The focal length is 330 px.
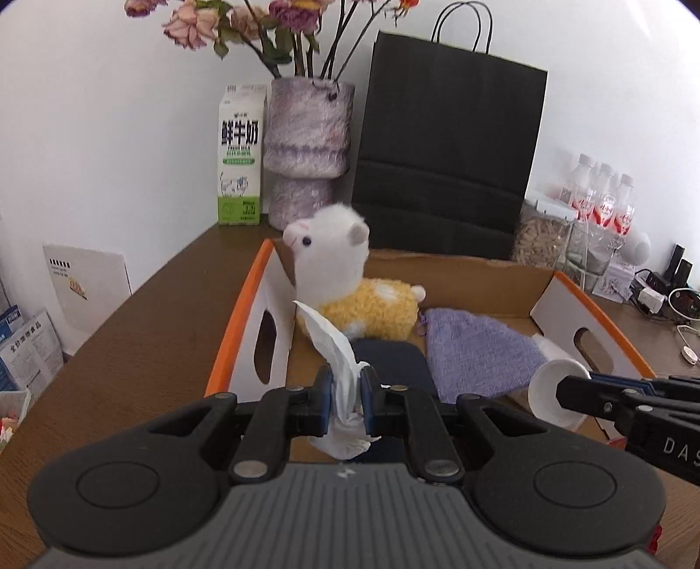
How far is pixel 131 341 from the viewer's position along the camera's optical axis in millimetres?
256

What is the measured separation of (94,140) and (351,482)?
0.870 metres

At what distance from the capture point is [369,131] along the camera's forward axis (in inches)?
16.12

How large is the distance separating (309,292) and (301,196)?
269 millimetres

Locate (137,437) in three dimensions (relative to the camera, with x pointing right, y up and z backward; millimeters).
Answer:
(-50, -34, -60)

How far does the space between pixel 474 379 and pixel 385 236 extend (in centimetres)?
29.1

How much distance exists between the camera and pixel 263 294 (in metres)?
0.242

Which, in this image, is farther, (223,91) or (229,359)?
(223,91)

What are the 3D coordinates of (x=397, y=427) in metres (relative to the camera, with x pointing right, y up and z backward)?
(0.015, -0.041, -0.093)

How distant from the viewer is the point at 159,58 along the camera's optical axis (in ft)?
1.470

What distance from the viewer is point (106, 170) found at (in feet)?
1.895

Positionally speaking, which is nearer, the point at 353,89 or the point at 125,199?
the point at 353,89

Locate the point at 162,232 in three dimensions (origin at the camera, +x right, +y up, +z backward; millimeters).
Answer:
(-420, 138, -649)

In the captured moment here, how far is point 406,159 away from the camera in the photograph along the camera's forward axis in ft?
1.398

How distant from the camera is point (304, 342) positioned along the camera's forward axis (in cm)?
28.1

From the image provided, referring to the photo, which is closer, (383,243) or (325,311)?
(325,311)

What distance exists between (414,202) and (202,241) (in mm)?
318

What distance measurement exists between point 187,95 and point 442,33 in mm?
476

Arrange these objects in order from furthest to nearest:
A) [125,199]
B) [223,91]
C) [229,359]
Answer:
[125,199] > [223,91] > [229,359]

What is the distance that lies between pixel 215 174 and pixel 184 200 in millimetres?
98

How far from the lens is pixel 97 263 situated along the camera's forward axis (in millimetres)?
713

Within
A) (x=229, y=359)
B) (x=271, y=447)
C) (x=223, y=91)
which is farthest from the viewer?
(x=223, y=91)

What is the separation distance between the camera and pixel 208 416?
7.8 cm
